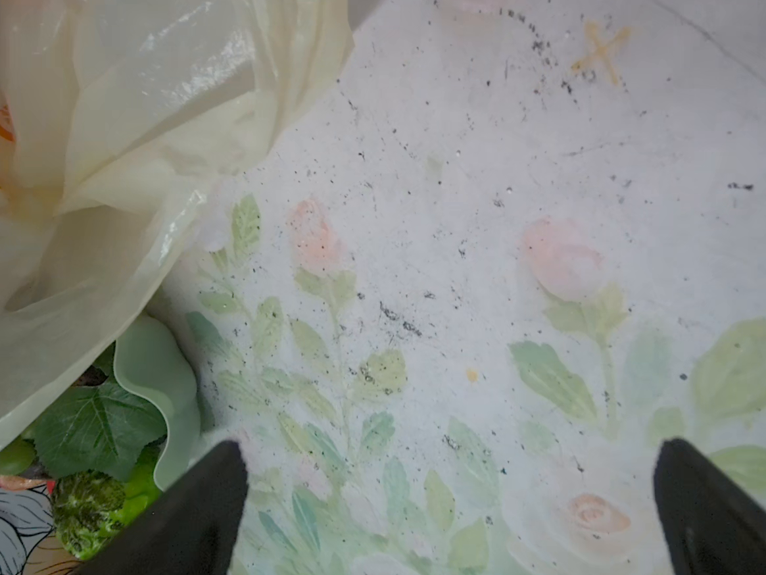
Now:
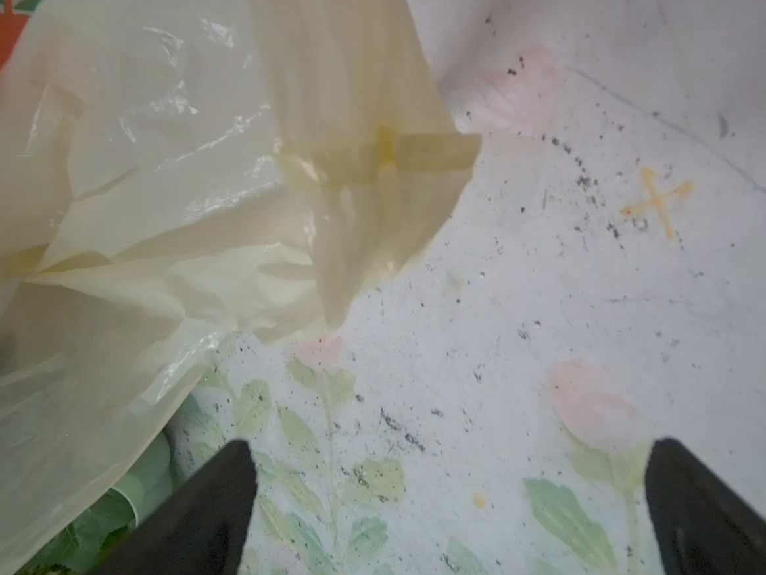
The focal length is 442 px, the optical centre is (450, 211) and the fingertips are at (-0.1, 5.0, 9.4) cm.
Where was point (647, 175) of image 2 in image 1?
[591, 28]
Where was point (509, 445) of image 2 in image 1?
[494, 314]
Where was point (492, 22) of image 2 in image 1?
out of view
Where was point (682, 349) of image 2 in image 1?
[635, 188]
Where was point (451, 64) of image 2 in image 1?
out of view
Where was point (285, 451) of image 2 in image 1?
[299, 363]
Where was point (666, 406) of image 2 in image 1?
[626, 246]
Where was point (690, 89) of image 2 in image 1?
out of view
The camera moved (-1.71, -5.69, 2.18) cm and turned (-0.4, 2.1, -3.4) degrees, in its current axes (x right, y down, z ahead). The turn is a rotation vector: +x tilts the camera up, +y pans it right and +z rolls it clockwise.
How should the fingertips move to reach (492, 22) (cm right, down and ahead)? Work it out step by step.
Same point in image 1: out of view, so can't triangulate
Depth by eye ≈ 17.6 cm
Right of the camera ≈ 1.7 cm
Down from the camera ≈ -7.1 cm
From the fingertips = (right, down, depth) - fingertips = (1.7, -7.1, 17.6) - (-0.1, 5.0, 9.4) = (1.8, -12.1, 8.2) cm
Would the fingertips close on that exact spot? no
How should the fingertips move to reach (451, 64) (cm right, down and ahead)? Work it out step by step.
Same point in image 1: out of view, so can't triangulate
Depth by eye ≈ 18.8 cm
Right of the camera ≈ 0.0 cm
Down from the camera ≈ -5.9 cm
From the fingertips = (right, down, depth) - fingertips = (0.0, -5.9, 18.8) - (-0.1, 5.0, 9.4) = (0.1, -10.9, 9.4) cm
Would the fingertips close on that exact spot? no
